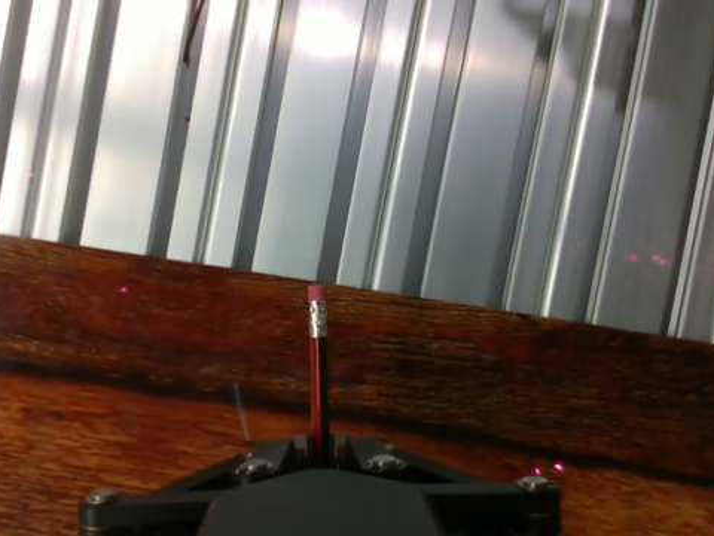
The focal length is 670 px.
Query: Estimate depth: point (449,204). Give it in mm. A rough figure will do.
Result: The picture puts point (449,204) at a depth of 311 mm.
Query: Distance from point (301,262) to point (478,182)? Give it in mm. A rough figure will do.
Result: The estimated distance from point (301,262) to point (478,182) is 89 mm.
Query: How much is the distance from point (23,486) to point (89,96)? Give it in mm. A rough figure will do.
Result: The Euclidean distance from point (23,486) to point (89,96) measures 181 mm.
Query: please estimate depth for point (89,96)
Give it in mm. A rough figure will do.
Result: Along the camera's viewing axis, point (89,96) is 303 mm out.
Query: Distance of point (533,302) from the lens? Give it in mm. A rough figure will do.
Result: The camera sees point (533,302) at a depth of 314 mm.
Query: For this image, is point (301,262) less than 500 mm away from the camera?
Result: yes
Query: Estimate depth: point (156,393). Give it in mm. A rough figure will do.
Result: In this image, the depth of point (156,393) is roughly 305 mm.
